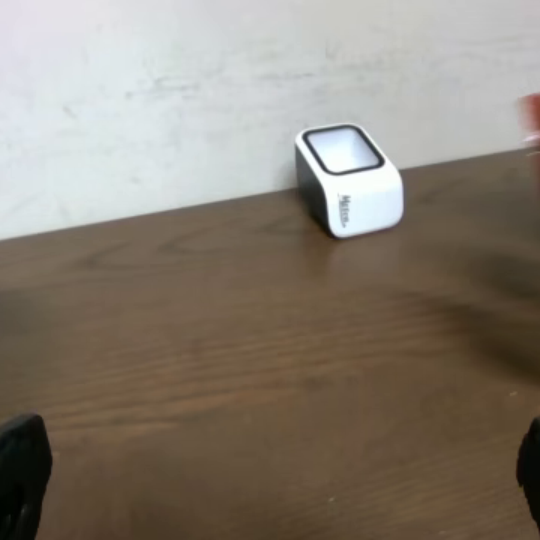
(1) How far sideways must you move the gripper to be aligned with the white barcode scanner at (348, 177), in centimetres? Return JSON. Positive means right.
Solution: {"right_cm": 6.8}
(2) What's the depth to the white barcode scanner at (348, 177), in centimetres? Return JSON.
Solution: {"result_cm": 49.6}
